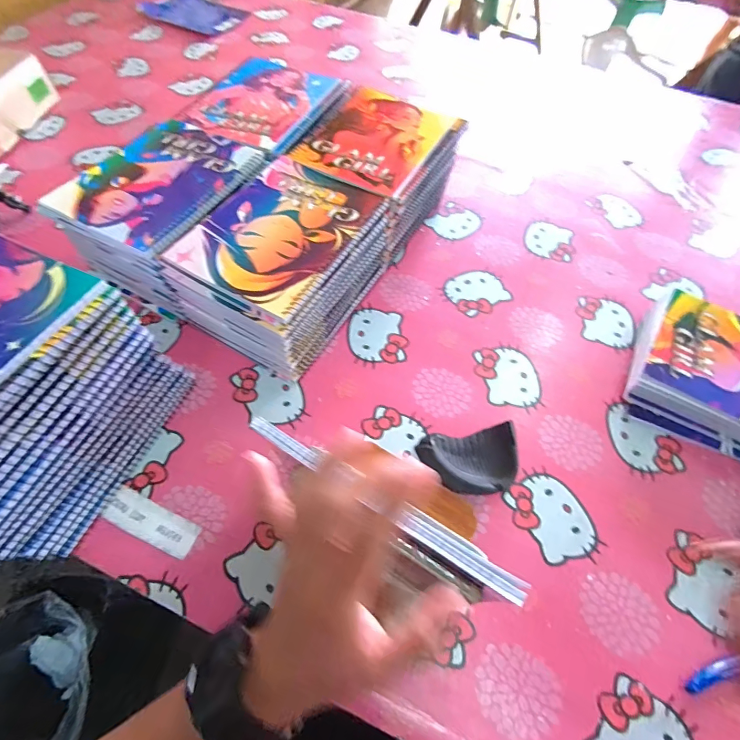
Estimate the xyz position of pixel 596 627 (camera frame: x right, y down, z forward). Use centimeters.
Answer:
(19.9, 22.6, 35.9)

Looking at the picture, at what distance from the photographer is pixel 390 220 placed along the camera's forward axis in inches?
19.25

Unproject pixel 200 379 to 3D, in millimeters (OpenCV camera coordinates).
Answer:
(-192, 11, 464)

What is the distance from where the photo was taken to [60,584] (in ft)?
2.677

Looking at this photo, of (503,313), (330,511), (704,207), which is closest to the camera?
(330,511)

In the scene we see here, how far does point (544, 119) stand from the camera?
0.828 metres

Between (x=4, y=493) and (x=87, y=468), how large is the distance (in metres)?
0.067

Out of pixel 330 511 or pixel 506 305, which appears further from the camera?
pixel 506 305

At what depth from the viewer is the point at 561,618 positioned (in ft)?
1.179

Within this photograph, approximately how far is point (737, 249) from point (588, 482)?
476mm

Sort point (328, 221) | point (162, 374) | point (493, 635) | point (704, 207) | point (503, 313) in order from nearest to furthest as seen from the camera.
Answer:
1. point (493, 635)
2. point (162, 374)
3. point (328, 221)
4. point (503, 313)
5. point (704, 207)

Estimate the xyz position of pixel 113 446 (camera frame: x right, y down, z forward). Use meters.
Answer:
(-0.235, 0.070, 0.375)

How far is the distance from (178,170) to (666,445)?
2.059 ft

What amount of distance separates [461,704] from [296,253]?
0.423 m

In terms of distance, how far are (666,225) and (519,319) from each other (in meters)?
0.337

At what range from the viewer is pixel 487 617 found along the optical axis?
357mm

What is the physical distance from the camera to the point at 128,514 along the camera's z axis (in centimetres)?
38.6

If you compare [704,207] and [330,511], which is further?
[704,207]

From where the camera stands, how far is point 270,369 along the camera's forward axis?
0.472m

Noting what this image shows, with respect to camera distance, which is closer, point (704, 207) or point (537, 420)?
point (537, 420)

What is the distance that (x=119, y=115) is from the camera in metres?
0.736

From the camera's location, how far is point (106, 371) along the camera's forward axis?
1.109 ft

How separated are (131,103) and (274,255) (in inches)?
24.20
